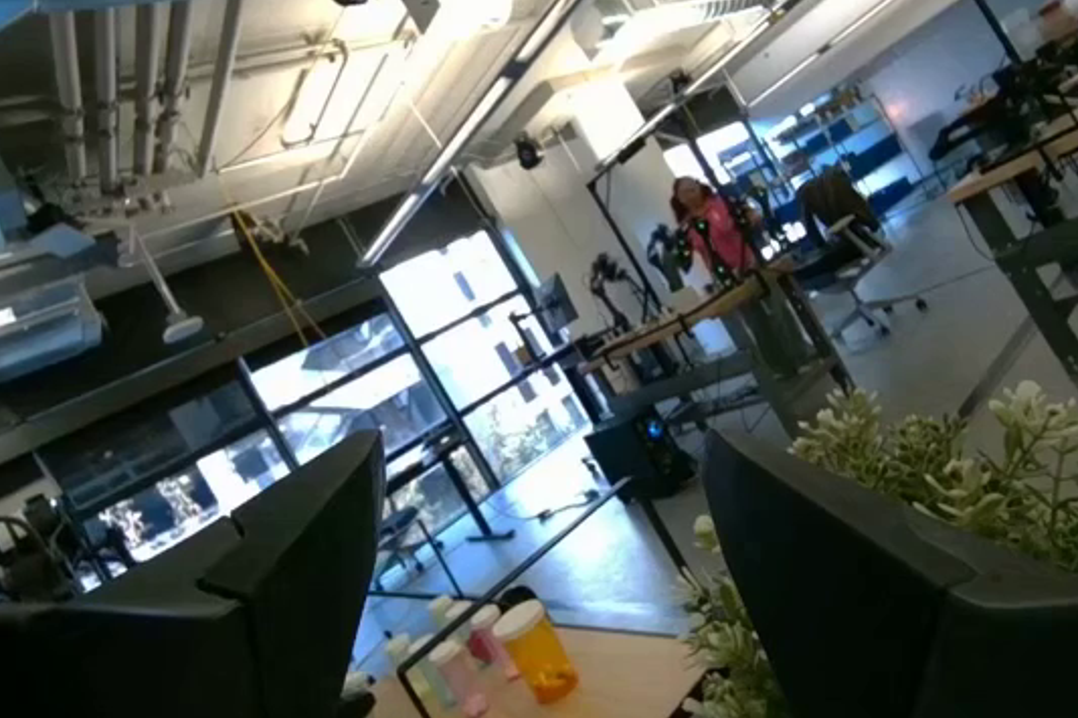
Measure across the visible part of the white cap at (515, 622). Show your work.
Physical size ≈ 4.4 cm
Edge pixels: (496, 636), (541, 606)
Apparent size = √((541 − 496)² + (636 − 606)²) = 54 px
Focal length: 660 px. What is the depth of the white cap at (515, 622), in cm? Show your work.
Depth = focal length × physical size ÷ apparent size = 660 × 4.4 ÷ 54 = 53.8 cm
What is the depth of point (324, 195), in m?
3.816
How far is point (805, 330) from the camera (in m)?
3.577
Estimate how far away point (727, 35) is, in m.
4.307
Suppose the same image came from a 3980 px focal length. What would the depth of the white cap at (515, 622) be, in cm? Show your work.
Depth = focal length × physical size ÷ apparent size = 3980 × 4.4 ÷ 54 = 324.3 cm
